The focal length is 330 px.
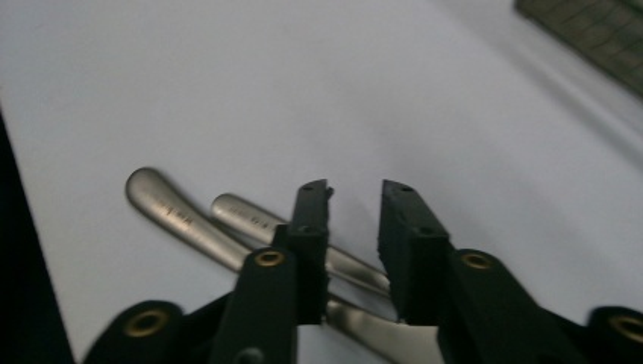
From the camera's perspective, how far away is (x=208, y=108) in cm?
16.5

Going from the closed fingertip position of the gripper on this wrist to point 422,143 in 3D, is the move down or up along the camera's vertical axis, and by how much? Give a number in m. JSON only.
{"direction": "up", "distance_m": 0.024}

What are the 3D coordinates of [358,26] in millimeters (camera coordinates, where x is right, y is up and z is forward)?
(21, 87, 183)

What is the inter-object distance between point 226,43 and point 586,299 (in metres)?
0.203

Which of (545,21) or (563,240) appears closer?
(563,240)

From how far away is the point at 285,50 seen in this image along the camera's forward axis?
7.02 inches

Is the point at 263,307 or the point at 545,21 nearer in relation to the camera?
the point at 263,307

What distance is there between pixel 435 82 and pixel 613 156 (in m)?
0.083

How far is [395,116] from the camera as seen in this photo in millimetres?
158

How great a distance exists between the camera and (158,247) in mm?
137

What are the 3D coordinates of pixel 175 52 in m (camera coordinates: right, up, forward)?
(-0.081, 0.072, 0.182)

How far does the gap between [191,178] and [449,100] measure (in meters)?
0.128

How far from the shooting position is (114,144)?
0.160m

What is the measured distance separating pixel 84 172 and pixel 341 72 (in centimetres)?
13.4

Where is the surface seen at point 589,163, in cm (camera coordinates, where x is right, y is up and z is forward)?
(11.7, 0.8, 14.3)

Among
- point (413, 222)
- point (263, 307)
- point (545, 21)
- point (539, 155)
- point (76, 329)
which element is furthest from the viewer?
point (545, 21)

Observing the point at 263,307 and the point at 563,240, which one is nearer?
the point at 263,307

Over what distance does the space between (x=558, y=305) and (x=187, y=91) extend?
0.621 ft

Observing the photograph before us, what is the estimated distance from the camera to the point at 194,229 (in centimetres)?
13.3

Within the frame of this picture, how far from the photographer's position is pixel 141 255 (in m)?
0.136

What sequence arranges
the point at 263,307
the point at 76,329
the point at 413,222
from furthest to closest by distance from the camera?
the point at 76,329, the point at 413,222, the point at 263,307

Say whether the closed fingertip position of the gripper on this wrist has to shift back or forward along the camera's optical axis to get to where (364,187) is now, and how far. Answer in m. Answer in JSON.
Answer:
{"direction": "forward", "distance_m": 0.032}

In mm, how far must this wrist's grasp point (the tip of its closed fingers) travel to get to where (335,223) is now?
28

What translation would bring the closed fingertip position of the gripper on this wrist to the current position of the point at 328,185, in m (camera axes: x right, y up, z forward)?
(-0.006, 0.005, 0.033)

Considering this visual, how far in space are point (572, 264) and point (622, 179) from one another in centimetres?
4.7

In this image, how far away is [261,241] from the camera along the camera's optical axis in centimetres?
13.6

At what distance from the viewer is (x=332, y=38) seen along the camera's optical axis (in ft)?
0.591
